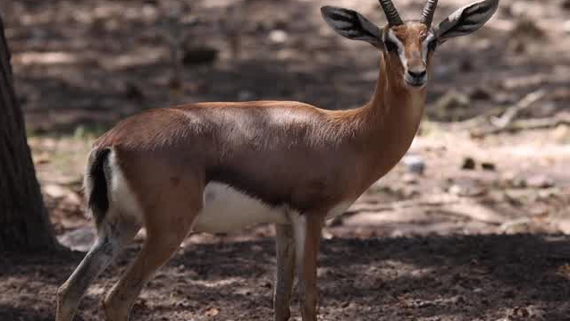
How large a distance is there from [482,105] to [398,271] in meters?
7.31

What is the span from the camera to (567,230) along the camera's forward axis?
1520cm

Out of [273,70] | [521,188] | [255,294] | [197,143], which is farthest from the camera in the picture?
[273,70]

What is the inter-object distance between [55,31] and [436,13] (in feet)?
10.7

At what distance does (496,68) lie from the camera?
22.4 metres

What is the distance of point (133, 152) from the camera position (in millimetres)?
9439

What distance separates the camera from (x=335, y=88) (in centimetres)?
2133

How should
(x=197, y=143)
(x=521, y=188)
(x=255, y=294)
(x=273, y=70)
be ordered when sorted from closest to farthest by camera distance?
(x=197, y=143)
(x=255, y=294)
(x=521, y=188)
(x=273, y=70)

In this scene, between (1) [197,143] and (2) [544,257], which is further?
(2) [544,257]

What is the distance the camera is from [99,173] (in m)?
9.61

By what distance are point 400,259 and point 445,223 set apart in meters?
2.14

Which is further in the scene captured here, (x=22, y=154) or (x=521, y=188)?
(x=521, y=188)

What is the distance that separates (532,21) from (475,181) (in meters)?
8.06

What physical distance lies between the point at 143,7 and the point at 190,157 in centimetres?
1737

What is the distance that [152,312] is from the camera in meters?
12.4

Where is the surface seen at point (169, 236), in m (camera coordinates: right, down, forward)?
(-0.36, 0.24, 9.39)

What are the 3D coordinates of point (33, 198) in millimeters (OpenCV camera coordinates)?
(-1165, 178, 13819)

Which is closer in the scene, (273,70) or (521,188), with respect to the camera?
(521,188)

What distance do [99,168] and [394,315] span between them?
2771 mm

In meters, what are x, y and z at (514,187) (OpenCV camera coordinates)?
(1.27, 0.15, 16.52)

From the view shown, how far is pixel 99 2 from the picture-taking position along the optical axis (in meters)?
27.3

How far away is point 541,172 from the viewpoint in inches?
672

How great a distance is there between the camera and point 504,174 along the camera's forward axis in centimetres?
1702
